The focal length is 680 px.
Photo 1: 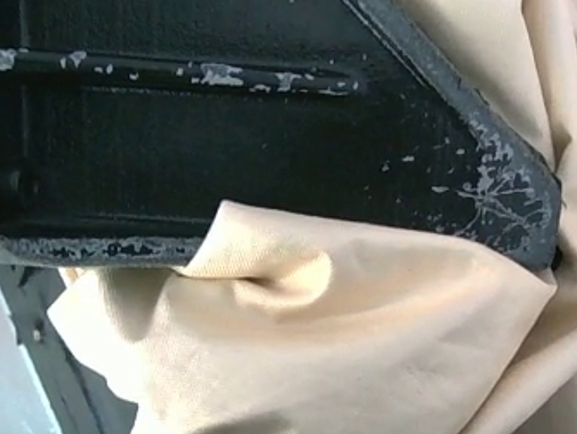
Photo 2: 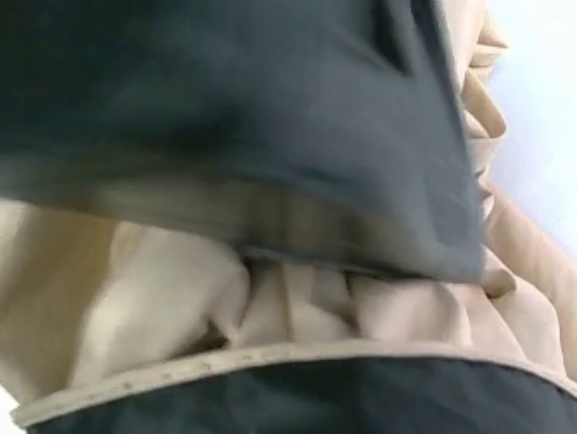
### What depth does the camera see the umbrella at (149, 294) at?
8.0 cm

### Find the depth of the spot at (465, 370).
8.2 cm

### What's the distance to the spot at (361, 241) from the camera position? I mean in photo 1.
8.7 cm

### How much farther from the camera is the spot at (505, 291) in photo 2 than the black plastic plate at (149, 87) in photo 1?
2.3 cm

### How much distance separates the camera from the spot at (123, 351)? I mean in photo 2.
7.8 cm

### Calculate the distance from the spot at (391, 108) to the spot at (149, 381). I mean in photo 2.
4.0 cm

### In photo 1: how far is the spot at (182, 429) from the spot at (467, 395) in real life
3.7 cm

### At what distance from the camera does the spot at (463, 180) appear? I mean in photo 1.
9.1 cm

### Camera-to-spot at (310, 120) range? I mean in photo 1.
8.9 cm

